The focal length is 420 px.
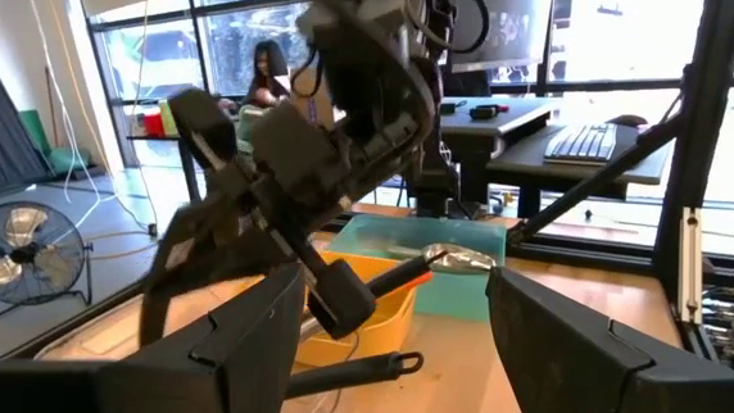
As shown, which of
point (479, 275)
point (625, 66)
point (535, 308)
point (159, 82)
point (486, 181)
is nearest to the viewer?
point (535, 308)

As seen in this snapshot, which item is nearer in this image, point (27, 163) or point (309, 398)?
point (309, 398)

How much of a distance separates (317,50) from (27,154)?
5185mm

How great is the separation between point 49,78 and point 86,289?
3.12m

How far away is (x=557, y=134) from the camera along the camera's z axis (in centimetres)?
117.6

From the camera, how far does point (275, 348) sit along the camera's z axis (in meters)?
0.08

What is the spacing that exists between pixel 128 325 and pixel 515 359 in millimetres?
613

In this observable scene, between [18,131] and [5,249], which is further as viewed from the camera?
[18,131]

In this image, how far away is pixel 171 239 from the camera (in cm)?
24.2

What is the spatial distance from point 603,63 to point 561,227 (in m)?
2.81

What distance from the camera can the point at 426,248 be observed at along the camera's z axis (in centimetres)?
66.7

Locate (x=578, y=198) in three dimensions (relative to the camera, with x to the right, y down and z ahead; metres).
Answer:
(0.312, -0.012, 0.620)

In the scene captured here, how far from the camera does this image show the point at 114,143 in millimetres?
4539

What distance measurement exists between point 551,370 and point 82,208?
4.35 m

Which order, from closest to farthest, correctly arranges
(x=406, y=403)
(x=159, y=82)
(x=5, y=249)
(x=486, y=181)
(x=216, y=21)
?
(x=406, y=403) < (x=486, y=181) < (x=5, y=249) < (x=216, y=21) < (x=159, y=82)

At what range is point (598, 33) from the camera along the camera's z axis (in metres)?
2.94

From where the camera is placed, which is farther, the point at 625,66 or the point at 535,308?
the point at 625,66

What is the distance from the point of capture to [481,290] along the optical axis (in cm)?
52.5

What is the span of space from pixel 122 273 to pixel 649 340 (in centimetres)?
288.1

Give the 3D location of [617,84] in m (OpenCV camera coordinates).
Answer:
(1.790, -0.874, 2.998)

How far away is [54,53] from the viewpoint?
13.646 feet

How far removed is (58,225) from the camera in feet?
7.06

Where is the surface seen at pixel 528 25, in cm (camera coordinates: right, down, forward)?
(49.0, -55.3, 127.6)
